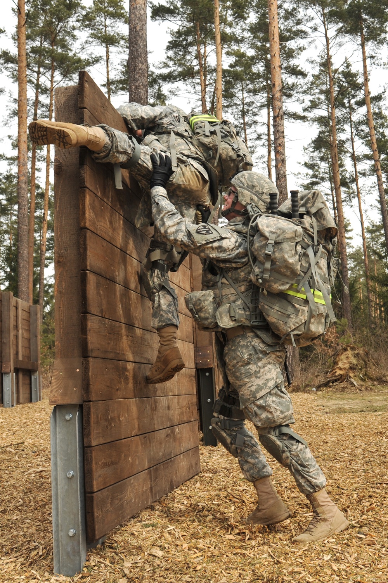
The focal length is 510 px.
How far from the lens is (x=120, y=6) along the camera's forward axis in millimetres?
21516

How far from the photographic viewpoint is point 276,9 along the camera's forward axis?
13.4m

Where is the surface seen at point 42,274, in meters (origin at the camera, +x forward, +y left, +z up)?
(21.66, 6.49, 0.71)

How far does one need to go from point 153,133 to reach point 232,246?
1.35m

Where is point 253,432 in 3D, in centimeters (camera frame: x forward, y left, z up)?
(730, -86, -203)

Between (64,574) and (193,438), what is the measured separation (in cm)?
232

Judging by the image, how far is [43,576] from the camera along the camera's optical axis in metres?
2.75

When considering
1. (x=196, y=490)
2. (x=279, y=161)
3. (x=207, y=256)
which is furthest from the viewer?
(x=279, y=161)

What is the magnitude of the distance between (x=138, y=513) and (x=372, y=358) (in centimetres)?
1072

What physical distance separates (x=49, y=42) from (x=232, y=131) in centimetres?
1955

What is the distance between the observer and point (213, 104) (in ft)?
69.6

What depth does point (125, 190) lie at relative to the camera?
377 centimetres

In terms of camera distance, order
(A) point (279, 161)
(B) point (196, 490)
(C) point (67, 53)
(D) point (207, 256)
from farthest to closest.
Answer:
1. (C) point (67, 53)
2. (A) point (279, 161)
3. (B) point (196, 490)
4. (D) point (207, 256)

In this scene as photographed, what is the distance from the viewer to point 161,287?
3.79 metres

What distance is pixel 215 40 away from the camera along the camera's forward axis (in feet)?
62.0

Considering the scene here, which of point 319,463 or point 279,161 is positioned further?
point 279,161

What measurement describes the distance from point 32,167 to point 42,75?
3771 mm

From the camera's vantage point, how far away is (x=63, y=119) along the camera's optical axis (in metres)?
3.19

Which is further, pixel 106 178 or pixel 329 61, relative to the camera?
pixel 329 61

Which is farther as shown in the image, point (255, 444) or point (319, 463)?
point (319, 463)

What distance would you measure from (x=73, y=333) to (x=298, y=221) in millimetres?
1608

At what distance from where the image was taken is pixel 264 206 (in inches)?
145

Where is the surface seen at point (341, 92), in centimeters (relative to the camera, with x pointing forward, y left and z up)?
(2405, -698, 942)
